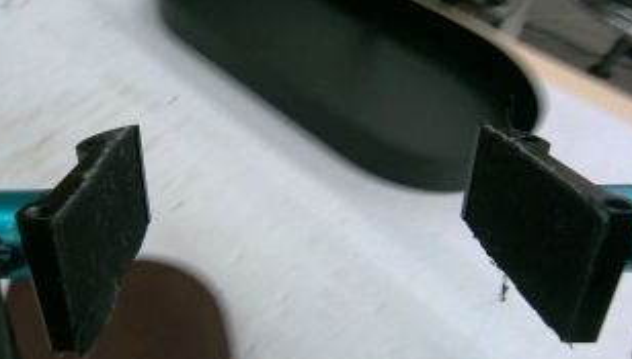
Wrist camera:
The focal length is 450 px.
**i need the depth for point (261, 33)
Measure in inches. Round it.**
Looks like 13in.

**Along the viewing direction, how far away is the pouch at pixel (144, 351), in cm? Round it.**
I'd say 17cm.

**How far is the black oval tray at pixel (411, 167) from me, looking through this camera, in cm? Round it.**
Looks like 25cm.

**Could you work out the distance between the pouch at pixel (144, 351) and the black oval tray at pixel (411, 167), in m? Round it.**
My estimate is 0.16m.

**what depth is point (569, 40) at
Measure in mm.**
About 1878mm from the camera.

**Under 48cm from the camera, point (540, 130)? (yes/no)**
Yes

